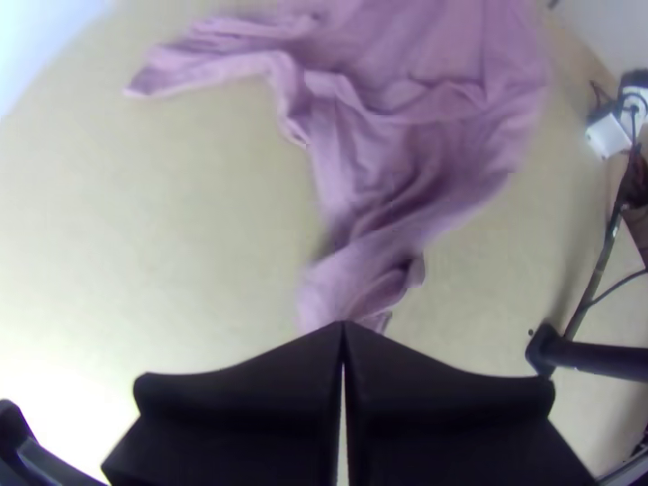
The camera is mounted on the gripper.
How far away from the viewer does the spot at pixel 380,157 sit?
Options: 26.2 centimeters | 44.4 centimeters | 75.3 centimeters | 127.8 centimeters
26.2 centimeters
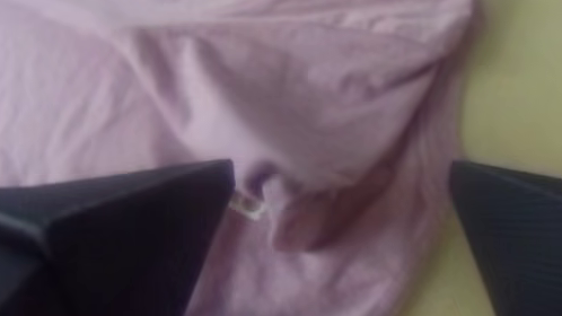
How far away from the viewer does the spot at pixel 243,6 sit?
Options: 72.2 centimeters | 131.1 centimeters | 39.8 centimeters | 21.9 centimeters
21.9 centimeters
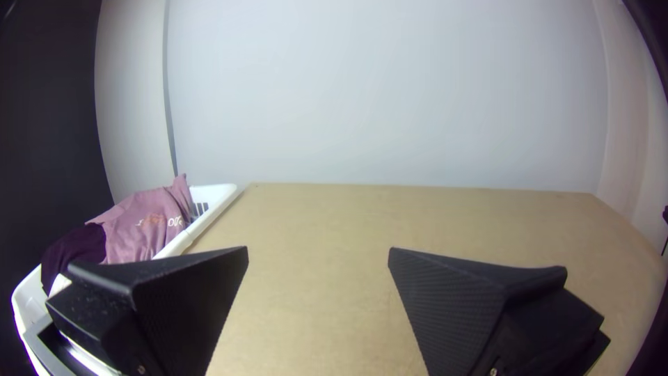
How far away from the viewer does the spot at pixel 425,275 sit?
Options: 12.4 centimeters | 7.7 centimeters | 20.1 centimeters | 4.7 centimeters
7.7 centimeters
